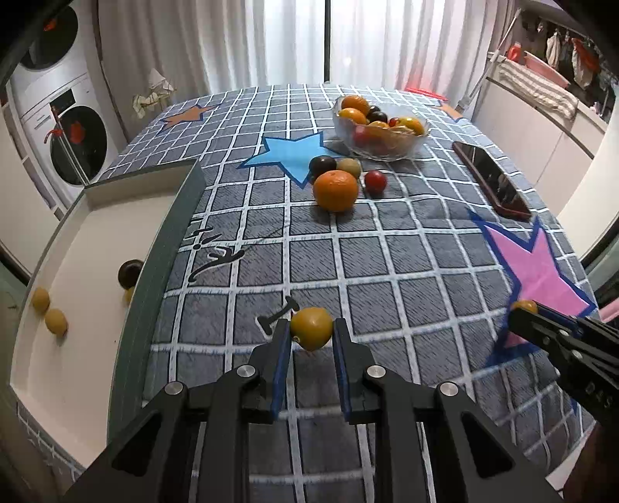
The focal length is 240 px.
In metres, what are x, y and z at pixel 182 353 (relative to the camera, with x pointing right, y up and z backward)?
(-0.087, -0.059, -0.136)

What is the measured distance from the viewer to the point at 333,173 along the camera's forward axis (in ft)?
0.63

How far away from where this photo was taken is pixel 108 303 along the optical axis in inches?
5.92

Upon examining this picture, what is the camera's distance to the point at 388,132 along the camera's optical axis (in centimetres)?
21.4

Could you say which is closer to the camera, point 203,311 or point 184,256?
point 203,311

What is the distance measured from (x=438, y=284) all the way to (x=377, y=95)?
1.614 feet

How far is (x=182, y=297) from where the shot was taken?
158 mm

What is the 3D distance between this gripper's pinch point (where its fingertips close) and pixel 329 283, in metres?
0.04

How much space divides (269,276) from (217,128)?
308mm

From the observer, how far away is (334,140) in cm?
28.9

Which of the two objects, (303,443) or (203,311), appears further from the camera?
(203,311)

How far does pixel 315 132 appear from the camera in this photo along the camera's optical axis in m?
0.30

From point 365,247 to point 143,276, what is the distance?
16.6cm

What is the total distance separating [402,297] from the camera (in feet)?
0.53

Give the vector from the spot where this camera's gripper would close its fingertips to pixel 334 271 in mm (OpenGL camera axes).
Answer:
(16, 30, -44)

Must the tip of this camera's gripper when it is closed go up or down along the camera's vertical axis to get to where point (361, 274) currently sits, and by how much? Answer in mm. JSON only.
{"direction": "up", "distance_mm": 28}

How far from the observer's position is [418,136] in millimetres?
220

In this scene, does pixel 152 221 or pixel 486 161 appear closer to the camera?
pixel 152 221

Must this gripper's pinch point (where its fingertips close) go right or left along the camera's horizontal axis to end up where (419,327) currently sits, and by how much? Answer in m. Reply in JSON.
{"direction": "right", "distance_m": 0.074}

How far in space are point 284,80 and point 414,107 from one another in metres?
1.19

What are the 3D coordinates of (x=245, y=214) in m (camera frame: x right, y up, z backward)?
(-0.060, 0.045, -0.206)

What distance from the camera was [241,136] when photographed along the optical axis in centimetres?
30.4

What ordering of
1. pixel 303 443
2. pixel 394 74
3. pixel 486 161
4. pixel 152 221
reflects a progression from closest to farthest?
pixel 303 443
pixel 152 221
pixel 486 161
pixel 394 74

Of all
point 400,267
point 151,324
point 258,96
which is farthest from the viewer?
point 258,96

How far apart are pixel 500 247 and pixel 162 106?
1925 millimetres

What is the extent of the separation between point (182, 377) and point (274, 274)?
0.323 ft

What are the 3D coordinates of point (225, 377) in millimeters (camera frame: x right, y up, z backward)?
(-30, -39, -73)
